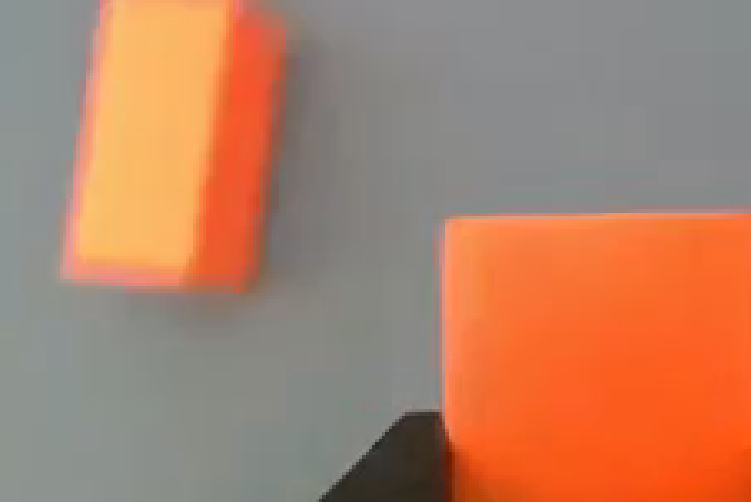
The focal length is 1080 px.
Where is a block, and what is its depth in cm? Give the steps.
Pixel: (171, 184)
Edges: (82, 123), (270, 145)
Apparent size = √((270 - 82)² + (145 - 123)²) = 189 px
True size ≈ 4.0 cm
Depth = focal length × true size / apparent size = 1080 × 4.0 / 189 = 22.9 cm
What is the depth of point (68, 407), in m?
0.258
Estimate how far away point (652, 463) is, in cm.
9.4
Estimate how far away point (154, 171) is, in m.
0.226
